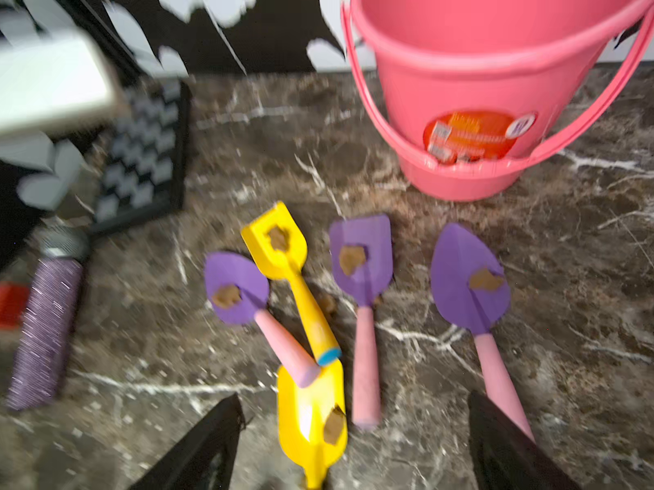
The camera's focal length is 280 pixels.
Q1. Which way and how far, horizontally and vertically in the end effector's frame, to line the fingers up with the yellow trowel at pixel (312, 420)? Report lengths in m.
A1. left by 0.037 metres / down by 0.170 metres

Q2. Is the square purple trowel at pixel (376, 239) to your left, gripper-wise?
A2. no

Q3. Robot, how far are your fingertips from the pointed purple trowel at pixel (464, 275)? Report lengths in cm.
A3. around 23.6 centimetres

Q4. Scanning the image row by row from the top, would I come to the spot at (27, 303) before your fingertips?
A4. yes

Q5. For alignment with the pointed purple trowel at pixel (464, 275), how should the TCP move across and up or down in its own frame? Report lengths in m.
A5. right by 0.122 metres / down by 0.064 metres

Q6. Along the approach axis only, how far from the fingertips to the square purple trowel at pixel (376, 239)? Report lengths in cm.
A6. around 22.6 centimetres

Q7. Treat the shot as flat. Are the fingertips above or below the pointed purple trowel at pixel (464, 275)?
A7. below

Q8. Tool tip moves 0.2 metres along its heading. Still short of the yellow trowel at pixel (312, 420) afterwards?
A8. no

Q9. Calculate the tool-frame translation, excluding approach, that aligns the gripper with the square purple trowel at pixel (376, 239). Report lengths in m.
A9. right by 0.029 metres / down by 0.041 metres

